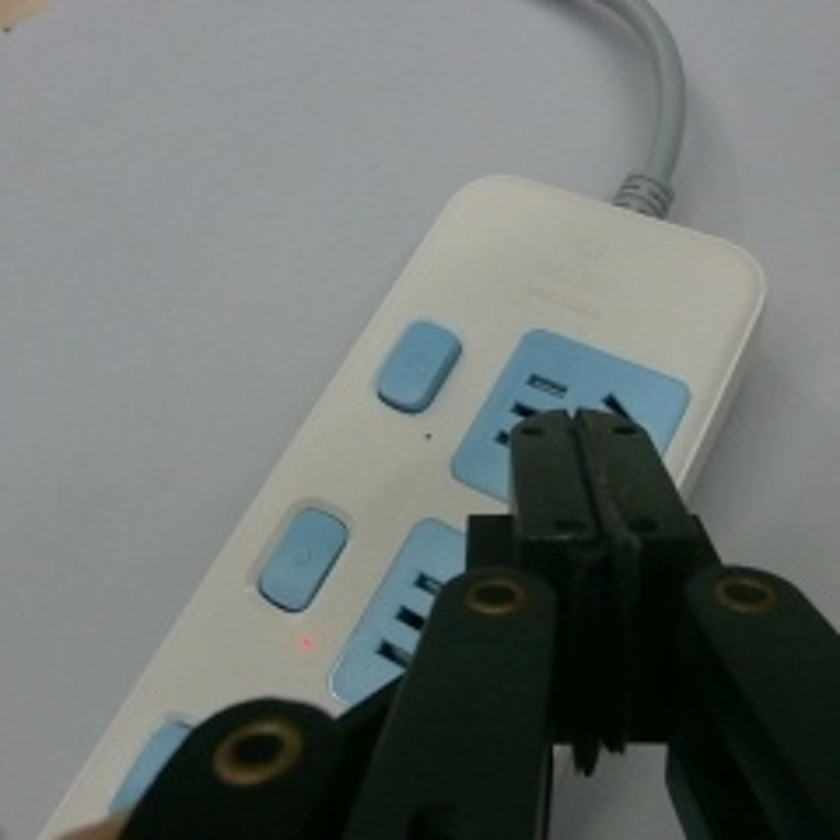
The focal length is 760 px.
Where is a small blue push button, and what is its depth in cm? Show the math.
Position in the image: (425, 351)
Edges: (393, 407), (442, 326)
Size in pixels = √((442 - 393)² + (407 - 326)²) = 95 px
Actual size ≈ 1.9 cm
Depth = focal length × actual size / size in pixels = 760 × 1.9 / 95 = 15.2 cm
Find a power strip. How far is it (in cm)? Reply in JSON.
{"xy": [565, 306], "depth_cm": 15.0}
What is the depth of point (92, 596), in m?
0.175
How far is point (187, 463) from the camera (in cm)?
18.6
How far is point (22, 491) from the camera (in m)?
0.190
